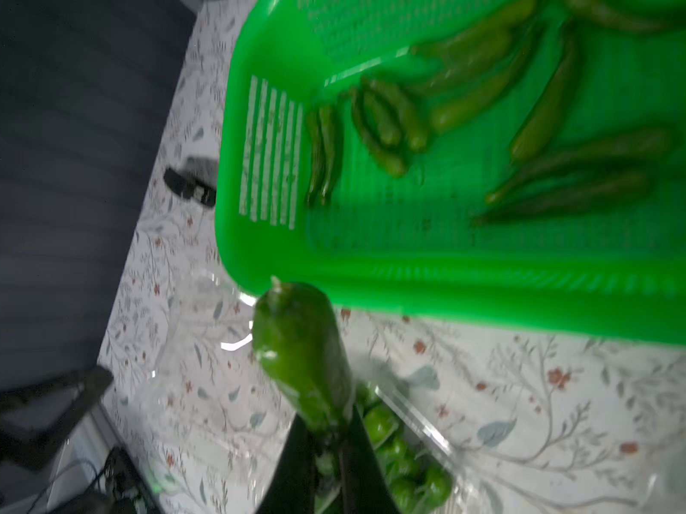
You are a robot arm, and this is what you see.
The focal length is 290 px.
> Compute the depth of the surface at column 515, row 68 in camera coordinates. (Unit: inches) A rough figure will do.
~9 in
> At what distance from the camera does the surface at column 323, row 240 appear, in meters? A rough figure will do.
~0.31 m
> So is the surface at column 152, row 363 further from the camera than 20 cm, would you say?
yes
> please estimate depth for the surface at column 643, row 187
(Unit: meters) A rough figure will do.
~0.19 m
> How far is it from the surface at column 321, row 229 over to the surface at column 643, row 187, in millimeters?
~249 mm
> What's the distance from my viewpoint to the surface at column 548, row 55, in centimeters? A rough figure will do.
~23 cm
